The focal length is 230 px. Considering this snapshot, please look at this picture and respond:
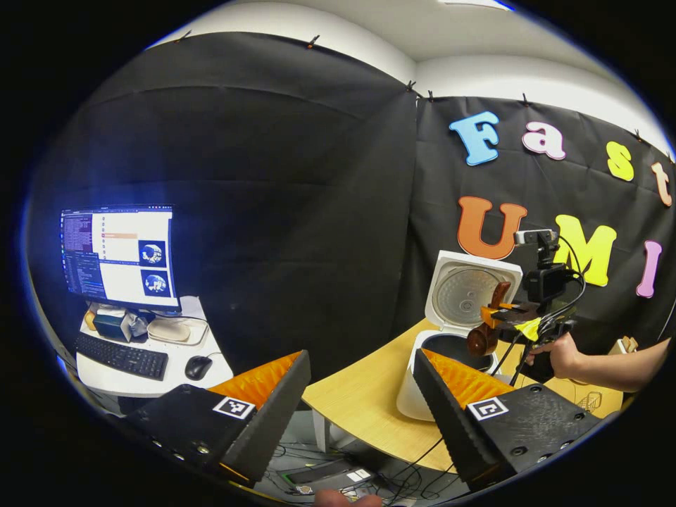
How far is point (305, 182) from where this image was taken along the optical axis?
73.9 cm

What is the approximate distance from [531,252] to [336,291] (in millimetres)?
842

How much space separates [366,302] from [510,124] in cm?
120.4

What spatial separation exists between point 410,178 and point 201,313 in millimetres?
1047

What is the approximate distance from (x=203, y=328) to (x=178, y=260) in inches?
9.92

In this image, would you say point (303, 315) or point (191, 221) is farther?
point (303, 315)

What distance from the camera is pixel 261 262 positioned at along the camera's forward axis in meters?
0.726

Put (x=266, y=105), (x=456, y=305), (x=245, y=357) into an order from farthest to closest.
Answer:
1. (x=245, y=357)
2. (x=266, y=105)
3. (x=456, y=305)

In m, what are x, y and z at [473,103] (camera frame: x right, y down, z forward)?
(0.648, -0.891, 0.732)

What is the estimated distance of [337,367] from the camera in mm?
1012

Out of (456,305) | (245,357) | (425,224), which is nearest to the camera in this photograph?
(456,305)

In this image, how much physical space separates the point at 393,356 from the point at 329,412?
11.80 inches

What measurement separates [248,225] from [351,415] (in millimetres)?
664

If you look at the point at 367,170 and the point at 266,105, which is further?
the point at 367,170

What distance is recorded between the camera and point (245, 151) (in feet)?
1.959

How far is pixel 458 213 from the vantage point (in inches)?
34.83

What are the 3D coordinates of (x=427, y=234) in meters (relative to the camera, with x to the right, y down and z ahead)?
(0.408, -0.099, 0.970)

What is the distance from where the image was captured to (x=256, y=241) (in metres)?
0.702

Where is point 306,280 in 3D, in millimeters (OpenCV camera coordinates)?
(-119, 114, 828)

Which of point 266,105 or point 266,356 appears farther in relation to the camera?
point 266,356

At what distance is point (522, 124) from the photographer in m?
0.593

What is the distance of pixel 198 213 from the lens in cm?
57.7

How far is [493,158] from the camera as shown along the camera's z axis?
2.421ft
